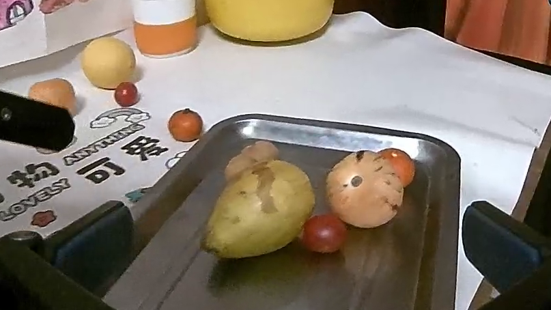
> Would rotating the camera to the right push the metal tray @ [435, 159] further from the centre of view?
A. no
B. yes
A. no
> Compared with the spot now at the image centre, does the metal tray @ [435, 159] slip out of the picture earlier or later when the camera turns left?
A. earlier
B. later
A. earlier
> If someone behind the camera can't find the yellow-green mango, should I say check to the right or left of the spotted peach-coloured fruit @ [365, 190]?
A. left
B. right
A. left
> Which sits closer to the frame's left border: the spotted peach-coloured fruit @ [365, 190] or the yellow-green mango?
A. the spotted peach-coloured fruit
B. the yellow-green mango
B. the yellow-green mango
